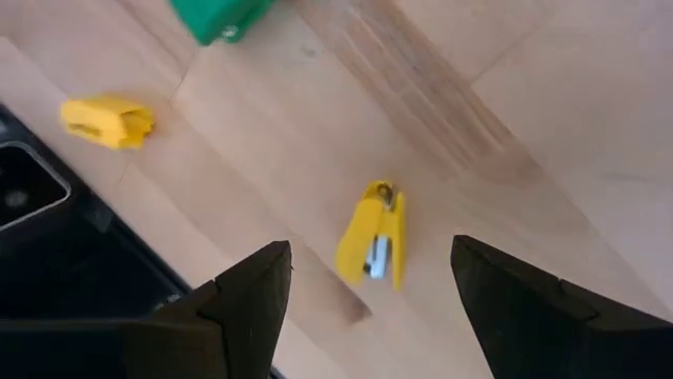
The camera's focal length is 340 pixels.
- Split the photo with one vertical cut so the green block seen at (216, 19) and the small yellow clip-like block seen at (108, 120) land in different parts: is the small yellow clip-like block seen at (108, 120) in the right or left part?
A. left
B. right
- A
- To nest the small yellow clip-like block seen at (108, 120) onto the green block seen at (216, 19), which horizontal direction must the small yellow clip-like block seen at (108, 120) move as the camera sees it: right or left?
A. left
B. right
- B
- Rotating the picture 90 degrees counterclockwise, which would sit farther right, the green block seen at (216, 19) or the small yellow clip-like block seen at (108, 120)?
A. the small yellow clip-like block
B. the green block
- A
